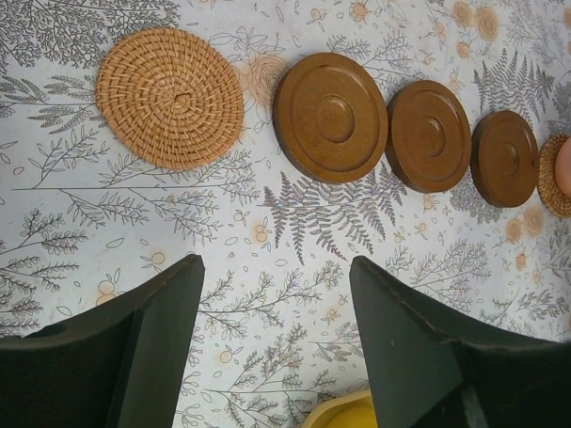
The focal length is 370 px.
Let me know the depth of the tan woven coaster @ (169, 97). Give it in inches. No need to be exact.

10

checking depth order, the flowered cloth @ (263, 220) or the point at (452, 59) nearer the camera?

flowered cloth @ (263, 220)

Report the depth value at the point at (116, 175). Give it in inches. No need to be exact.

9

